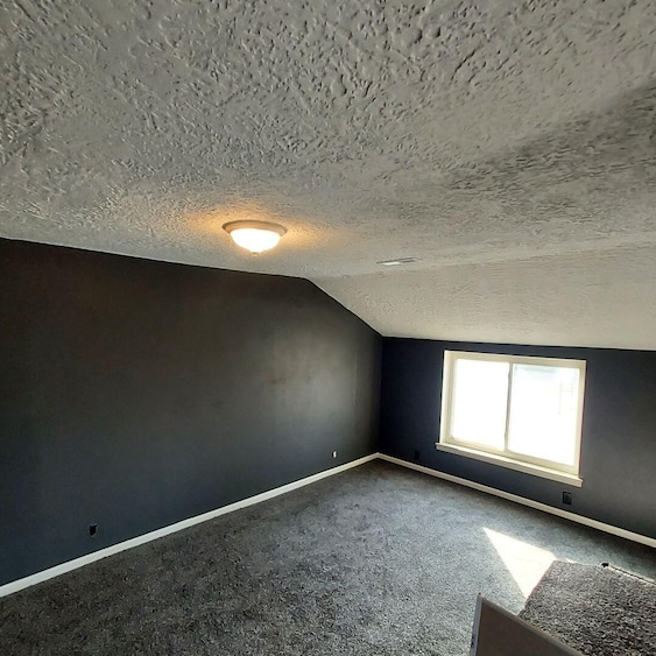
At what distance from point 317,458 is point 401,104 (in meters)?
4.29

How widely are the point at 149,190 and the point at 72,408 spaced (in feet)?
6.67

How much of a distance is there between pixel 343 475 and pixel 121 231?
3.70 m

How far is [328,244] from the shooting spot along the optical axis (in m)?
2.58

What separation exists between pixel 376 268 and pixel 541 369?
2248 millimetres

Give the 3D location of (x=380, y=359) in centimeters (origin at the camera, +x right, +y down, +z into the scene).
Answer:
(71, 43, 551)

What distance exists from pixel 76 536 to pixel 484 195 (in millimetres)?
3433

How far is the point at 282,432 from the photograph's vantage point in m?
4.33

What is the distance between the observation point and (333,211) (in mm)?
1867

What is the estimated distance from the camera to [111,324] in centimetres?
309

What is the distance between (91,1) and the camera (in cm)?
67

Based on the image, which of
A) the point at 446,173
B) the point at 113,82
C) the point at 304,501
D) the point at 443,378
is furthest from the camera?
the point at 443,378

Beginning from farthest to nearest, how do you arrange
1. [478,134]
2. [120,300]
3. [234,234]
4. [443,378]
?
[443,378], [120,300], [234,234], [478,134]

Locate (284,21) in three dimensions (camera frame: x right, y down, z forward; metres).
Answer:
(-0.07, -0.53, 0.71)

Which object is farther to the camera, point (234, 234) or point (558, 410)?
point (558, 410)

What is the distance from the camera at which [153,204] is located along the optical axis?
1817mm

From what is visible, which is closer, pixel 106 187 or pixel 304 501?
pixel 106 187

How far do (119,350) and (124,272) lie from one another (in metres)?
0.60

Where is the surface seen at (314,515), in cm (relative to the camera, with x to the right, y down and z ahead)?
(-13, 178, 386)

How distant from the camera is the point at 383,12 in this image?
681mm

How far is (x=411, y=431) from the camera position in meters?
5.23

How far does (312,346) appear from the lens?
4.58m

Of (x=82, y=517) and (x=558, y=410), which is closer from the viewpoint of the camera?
(x=82, y=517)
